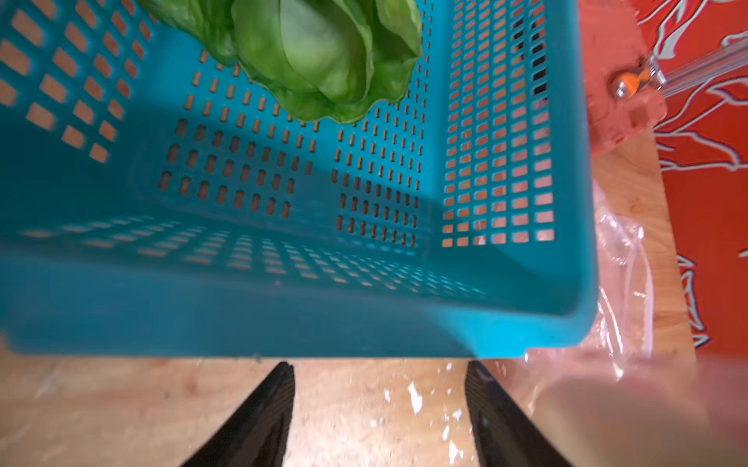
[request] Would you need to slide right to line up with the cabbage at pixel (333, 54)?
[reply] no
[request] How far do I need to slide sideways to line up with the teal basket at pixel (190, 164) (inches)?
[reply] left: 4.1 in
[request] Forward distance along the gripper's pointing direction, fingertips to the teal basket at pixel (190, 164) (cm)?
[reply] approximately 8.3 cm
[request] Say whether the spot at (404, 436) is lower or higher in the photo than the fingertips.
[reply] lower
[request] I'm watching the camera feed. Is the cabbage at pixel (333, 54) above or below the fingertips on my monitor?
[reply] above
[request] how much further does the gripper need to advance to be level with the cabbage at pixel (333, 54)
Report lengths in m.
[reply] approximately 0.103 m
